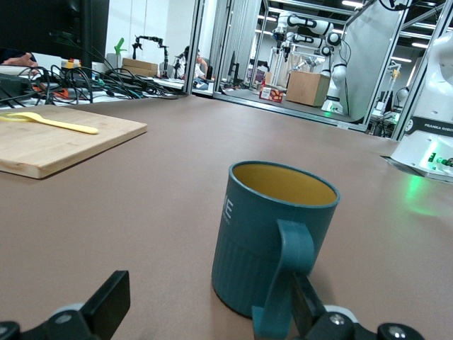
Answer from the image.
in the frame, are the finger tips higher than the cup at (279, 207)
no
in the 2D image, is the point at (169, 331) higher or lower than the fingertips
lower
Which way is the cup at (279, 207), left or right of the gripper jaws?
right
